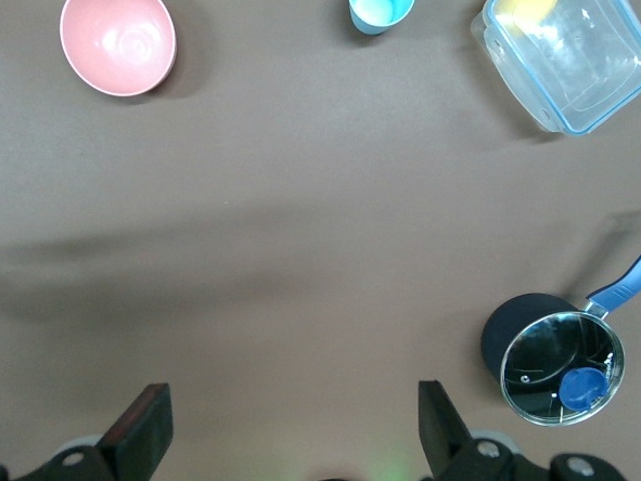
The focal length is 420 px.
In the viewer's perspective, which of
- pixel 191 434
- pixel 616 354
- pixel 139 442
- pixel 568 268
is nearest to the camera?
pixel 139 442

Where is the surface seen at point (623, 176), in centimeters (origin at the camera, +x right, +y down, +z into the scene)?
(43.4, -9.3, 59.0)

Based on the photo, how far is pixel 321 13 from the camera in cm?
54.2

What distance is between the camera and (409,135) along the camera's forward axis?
0.58 metres

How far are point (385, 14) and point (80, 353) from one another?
0.66 m

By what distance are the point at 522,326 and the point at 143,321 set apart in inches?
21.60

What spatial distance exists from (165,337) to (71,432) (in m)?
0.24

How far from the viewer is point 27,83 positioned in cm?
56.1

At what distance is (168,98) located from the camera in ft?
1.86

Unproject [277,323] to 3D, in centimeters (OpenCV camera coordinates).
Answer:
(-6.6, 12.6, 64.1)

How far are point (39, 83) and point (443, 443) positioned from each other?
2.172 ft

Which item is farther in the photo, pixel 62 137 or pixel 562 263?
pixel 562 263

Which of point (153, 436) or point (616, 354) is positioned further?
point (616, 354)

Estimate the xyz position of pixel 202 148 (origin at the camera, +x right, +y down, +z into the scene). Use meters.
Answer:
(-0.164, -0.127, 0.581)

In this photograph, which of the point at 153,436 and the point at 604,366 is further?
the point at 604,366

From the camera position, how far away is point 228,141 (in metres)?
0.58

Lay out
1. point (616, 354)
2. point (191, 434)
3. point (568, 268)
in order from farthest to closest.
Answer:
point (191, 434)
point (568, 268)
point (616, 354)

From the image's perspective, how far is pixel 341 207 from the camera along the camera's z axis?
23.63 inches

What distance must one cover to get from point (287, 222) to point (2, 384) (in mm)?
522

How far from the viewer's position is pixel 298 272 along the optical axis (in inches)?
24.49

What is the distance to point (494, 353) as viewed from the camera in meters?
0.60

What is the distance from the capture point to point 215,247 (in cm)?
61.4

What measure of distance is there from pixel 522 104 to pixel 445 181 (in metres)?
0.14
